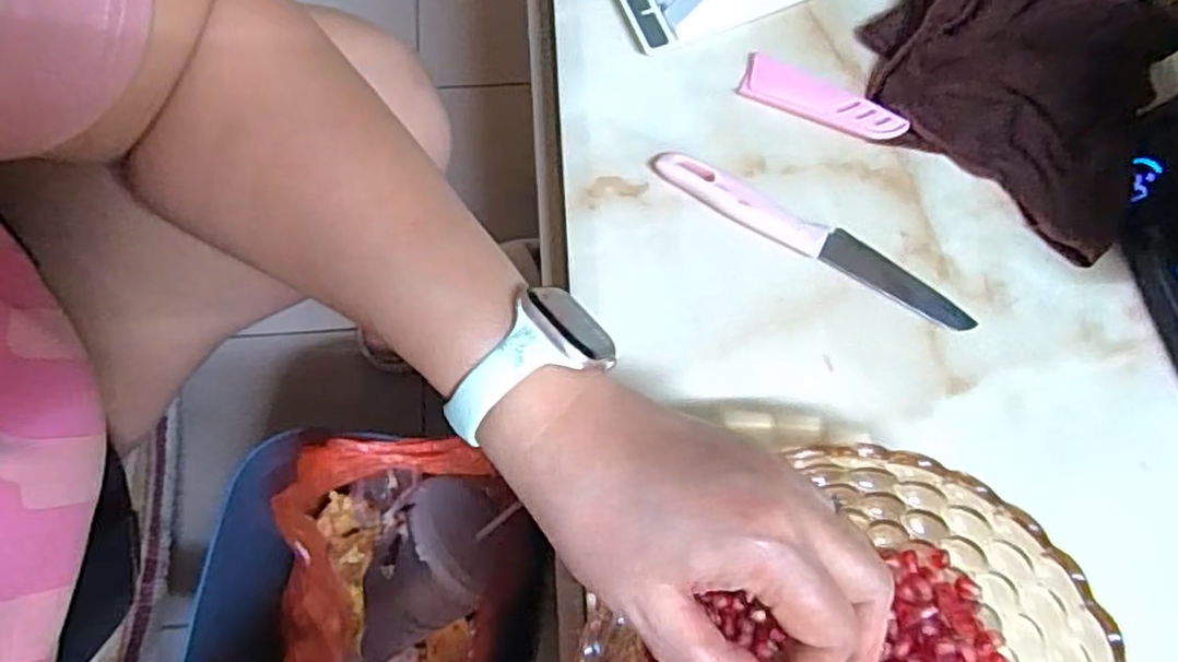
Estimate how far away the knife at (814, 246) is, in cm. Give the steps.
Edges: (653, 156), (976, 321)
True span parallel to the image plane ~ 20.4 cm
Span in the image = sqrt((976 - 653)**2 + (321 - 156)**2) = 363 px
Focal length ~ 740 px
Depth = focal length * true span / span in the image = 740 * 20.4 / 363 = 41.6 cm
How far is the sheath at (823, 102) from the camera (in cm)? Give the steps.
Edges: (744, 71), (906, 133)
True span parallel to the image plane ~ 10.2 cm
Span in the image = sqrt((906 - 744)**2 + (133 - 71)**2) = 173 px
Depth = focal length * true span / span in the image = 740 * 10.2 / 173 = 43.6 cm
